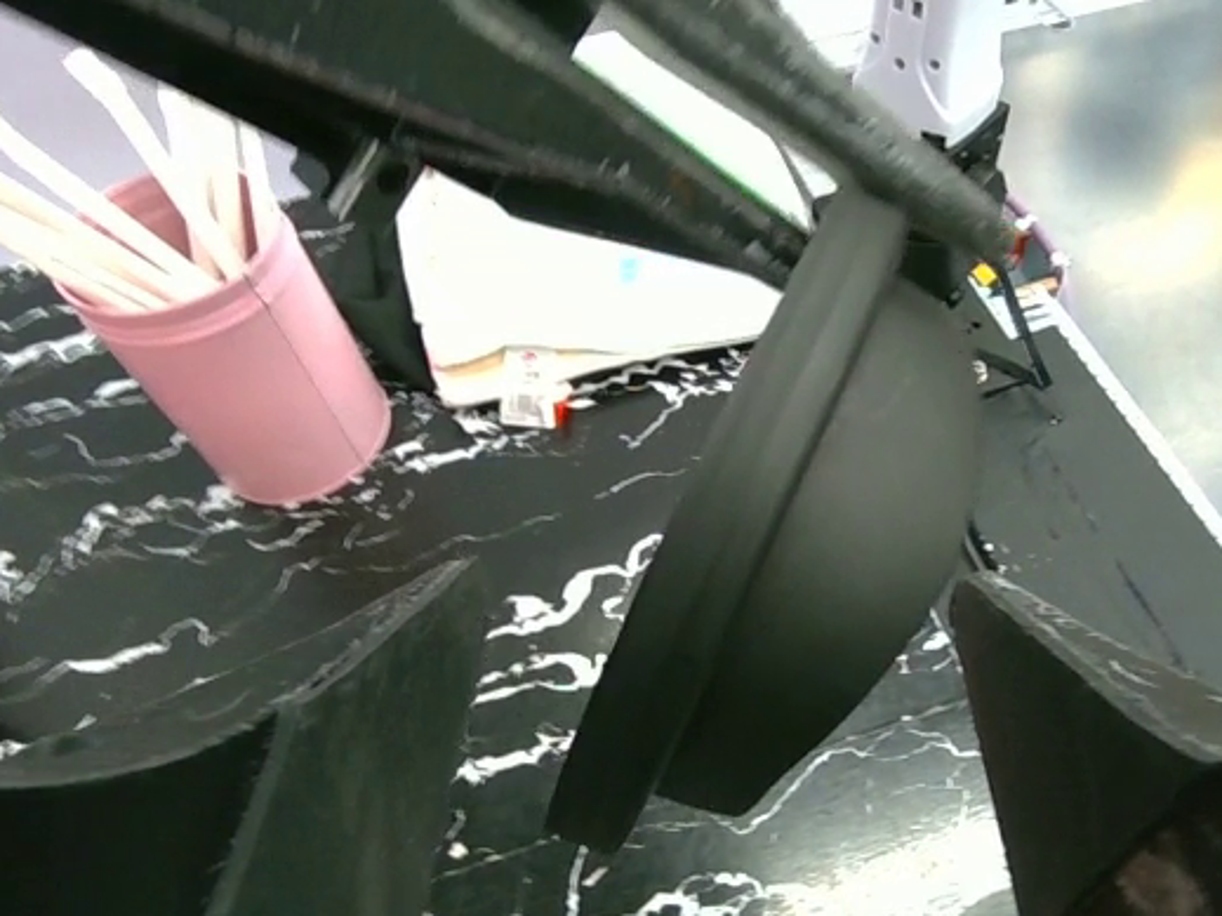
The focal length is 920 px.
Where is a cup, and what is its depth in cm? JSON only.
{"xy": [253, 366], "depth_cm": 44.8}
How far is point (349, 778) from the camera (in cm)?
9.3
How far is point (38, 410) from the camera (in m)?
0.574
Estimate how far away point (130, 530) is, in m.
0.522
